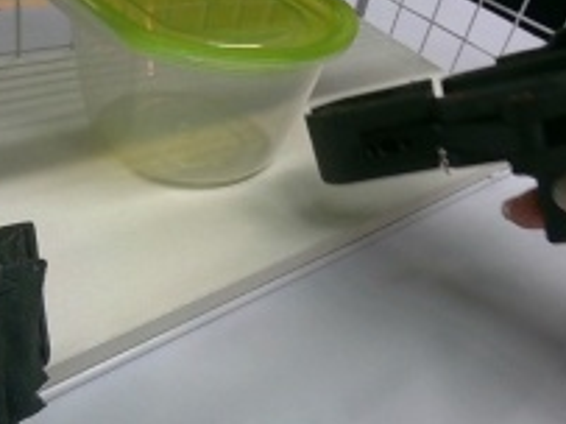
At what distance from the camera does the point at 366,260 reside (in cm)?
24.1

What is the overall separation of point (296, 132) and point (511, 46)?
0.265 meters

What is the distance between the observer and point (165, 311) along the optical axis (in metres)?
0.181

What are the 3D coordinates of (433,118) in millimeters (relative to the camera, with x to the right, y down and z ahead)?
(44, -27, 176)

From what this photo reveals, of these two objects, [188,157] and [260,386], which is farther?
[188,157]

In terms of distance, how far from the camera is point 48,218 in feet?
0.646

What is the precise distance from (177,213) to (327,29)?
0.274 feet

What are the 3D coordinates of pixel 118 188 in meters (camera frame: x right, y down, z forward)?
(-0.059, -0.008, 0.217)

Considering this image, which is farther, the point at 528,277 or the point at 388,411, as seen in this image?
the point at 528,277

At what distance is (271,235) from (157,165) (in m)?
0.048

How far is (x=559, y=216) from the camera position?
0.184 m

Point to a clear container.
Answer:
(171,104)

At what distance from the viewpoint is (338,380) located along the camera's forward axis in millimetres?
192

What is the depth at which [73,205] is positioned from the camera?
8.07 inches

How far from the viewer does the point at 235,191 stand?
232 mm

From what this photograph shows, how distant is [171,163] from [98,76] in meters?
0.037

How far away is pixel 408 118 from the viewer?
7.05 inches
